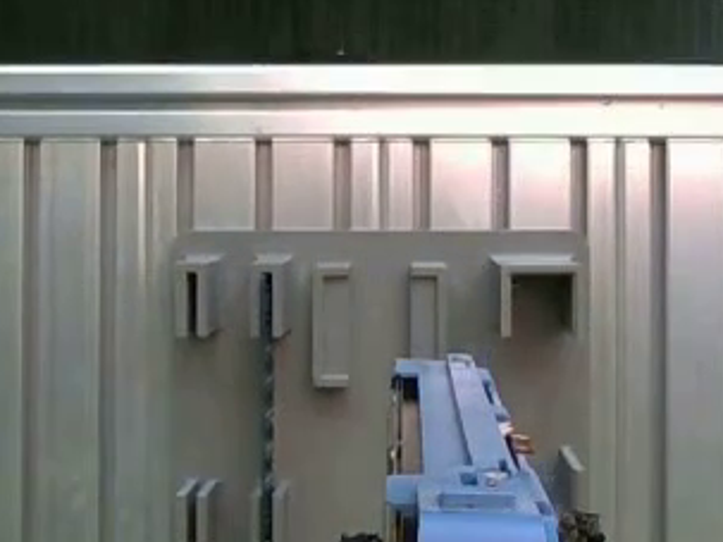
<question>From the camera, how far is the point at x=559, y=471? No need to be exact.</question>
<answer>462 millimetres.</answer>
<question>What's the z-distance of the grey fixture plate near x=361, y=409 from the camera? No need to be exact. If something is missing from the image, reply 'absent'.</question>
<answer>474 millimetres.</answer>
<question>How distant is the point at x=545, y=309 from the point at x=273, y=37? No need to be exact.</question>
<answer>916 millimetres.</answer>
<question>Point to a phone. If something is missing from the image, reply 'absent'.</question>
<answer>absent</answer>
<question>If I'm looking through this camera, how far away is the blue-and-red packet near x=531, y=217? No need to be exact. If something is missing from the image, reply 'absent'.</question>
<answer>absent</answer>
